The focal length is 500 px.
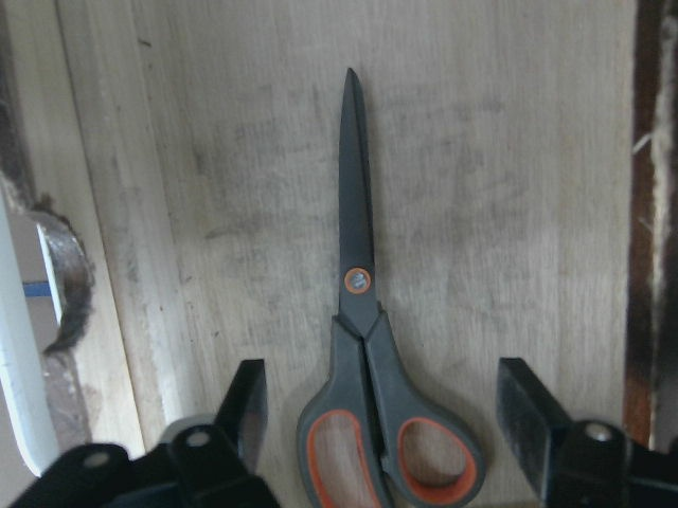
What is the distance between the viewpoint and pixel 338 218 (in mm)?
198

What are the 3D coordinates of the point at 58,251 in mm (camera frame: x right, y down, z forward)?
(-86, 0, 147)

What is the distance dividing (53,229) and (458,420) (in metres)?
0.17

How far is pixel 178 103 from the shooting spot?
7.46 inches

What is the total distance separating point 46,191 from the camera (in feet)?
0.44

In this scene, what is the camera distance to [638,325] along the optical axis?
0.12 metres

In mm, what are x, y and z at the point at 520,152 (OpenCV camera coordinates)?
(67, -39, 193)

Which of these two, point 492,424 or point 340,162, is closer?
point 340,162

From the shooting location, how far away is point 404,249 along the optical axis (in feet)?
0.66

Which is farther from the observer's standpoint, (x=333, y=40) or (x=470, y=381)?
(x=470, y=381)

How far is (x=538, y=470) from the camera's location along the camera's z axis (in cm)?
11.5

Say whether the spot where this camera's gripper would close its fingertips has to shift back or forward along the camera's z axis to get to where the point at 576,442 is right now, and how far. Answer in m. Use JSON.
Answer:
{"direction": "back", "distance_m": 0.060}

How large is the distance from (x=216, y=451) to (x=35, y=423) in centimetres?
11.9

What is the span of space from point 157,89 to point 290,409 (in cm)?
14.1

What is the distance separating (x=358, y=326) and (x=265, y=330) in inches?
1.56

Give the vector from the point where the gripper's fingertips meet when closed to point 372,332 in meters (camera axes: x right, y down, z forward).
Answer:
(-0.002, -0.007, 0.039)

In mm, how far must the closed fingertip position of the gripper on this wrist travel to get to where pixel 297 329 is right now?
58

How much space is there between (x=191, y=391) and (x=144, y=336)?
4.5 cm

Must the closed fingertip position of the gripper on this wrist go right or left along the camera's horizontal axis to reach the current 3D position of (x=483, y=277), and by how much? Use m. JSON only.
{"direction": "right", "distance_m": 0.044}

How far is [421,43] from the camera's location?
185mm

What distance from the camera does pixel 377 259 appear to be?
20.1 centimetres

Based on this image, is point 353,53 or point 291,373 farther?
point 291,373

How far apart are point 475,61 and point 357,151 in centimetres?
5.6

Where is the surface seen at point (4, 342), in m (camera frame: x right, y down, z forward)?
(-0.118, 0.031, 0.169)

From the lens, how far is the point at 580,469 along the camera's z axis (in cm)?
8.4
